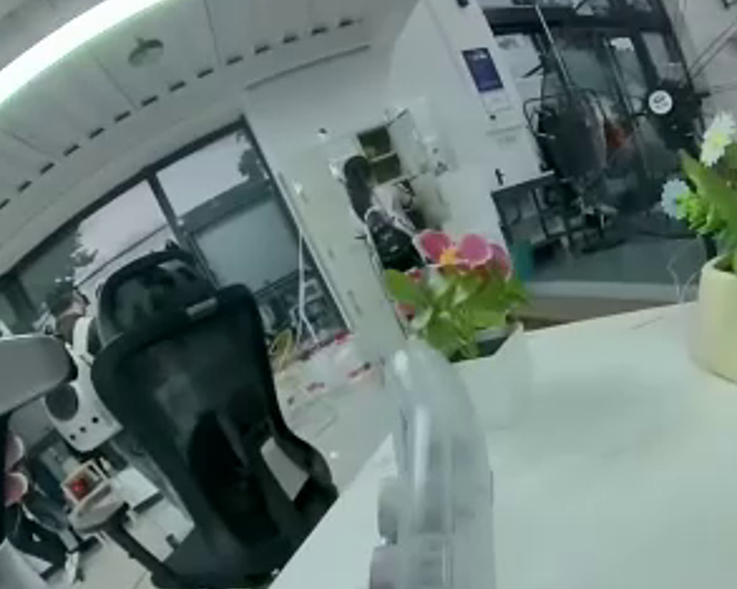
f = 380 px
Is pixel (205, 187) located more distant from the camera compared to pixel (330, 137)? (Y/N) Y.
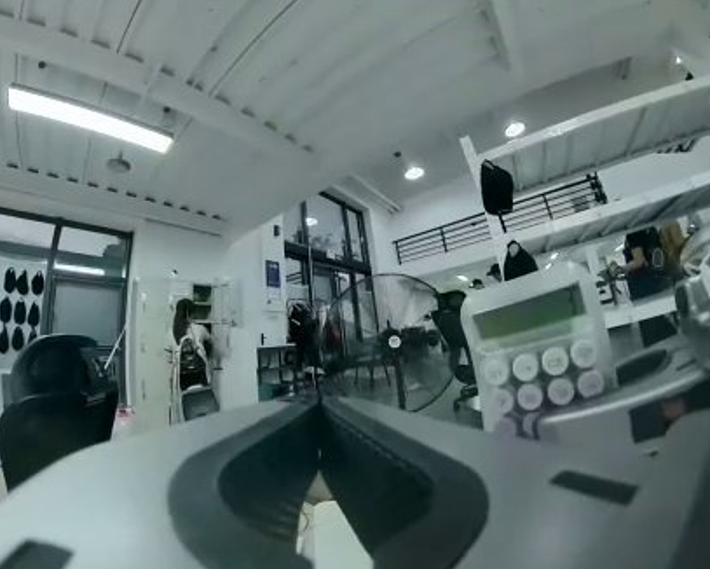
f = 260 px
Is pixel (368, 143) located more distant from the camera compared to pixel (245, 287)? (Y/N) N.
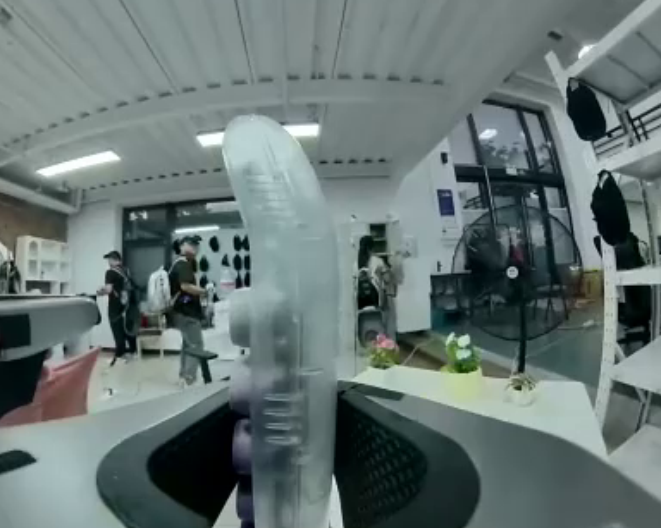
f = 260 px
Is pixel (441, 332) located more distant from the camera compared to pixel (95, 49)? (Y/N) Y.
